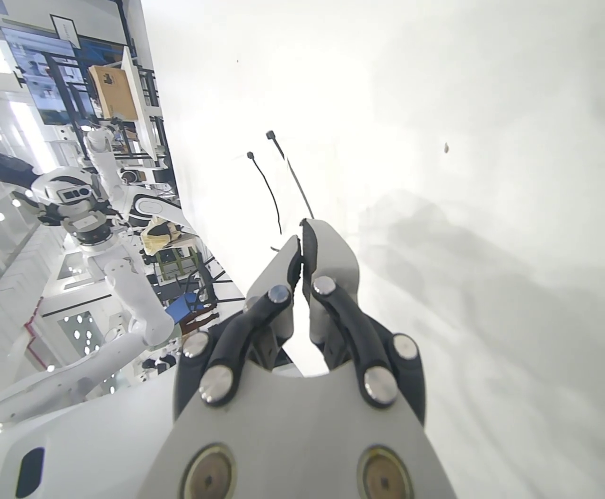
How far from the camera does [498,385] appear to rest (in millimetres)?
101

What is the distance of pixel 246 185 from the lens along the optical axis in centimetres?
29.2

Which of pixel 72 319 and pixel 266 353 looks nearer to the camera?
pixel 266 353

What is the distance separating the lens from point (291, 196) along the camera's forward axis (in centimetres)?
20.9

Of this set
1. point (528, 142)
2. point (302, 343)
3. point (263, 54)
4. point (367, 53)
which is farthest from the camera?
point (302, 343)

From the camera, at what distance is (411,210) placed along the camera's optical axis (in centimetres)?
11.5

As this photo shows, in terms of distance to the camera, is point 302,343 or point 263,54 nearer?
point 263,54

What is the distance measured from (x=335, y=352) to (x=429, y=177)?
9.1 cm

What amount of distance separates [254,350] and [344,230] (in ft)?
0.352

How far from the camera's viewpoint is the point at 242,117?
24.1cm

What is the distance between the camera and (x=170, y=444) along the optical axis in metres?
0.047

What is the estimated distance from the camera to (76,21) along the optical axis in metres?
3.045

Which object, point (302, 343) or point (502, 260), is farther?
point (302, 343)

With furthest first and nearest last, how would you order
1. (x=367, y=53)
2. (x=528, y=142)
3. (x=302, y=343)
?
(x=302, y=343) → (x=367, y=53) → (x=528, y=142)

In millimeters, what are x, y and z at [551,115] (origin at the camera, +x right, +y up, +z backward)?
(77, 39, -69)

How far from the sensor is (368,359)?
6.2 centimetres

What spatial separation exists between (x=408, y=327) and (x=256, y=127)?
23.1cm

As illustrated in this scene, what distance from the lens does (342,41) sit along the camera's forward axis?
122mm

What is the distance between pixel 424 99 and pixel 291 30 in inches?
4.62

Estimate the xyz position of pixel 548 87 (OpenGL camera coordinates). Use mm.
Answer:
(75, 48, -69)

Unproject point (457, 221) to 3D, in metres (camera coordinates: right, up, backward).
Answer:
(0.065, 0.006, -0.099)

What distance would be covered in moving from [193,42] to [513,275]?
42.4 cm

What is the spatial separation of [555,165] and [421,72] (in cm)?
6.5
